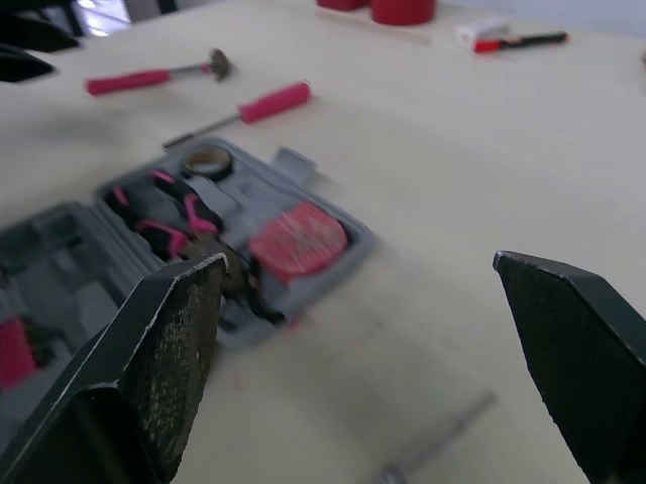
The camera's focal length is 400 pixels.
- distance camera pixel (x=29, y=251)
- approx. 11.0 inches
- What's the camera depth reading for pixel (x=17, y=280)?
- approx. 10.2 inches
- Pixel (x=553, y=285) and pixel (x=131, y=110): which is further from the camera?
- pixel (x=131, y=110)
